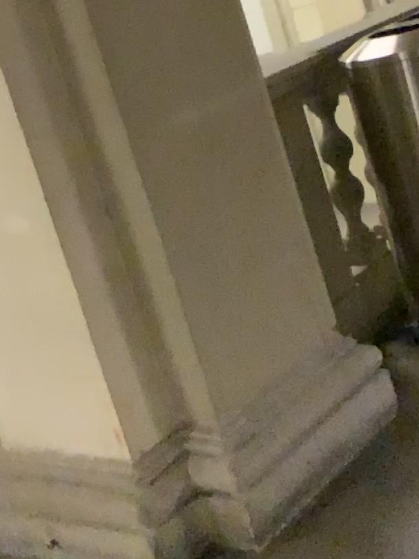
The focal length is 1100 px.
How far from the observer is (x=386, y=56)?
324 centimetres

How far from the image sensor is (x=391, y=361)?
3565 mm

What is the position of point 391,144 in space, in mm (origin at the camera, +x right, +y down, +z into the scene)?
(562, -413, 3365)

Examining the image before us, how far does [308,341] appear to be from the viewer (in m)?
3.12

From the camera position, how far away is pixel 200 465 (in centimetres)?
281

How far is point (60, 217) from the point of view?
8.64 feet

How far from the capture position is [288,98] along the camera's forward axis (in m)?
3.71

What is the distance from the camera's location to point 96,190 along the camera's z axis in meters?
2.73

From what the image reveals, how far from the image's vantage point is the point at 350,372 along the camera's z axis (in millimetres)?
3153

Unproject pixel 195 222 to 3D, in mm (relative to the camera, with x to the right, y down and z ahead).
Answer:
(-36, -146, 2814)

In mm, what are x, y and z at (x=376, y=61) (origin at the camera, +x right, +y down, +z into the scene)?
(500, -649, 3248)

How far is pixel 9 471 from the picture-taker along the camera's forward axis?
10.4ft
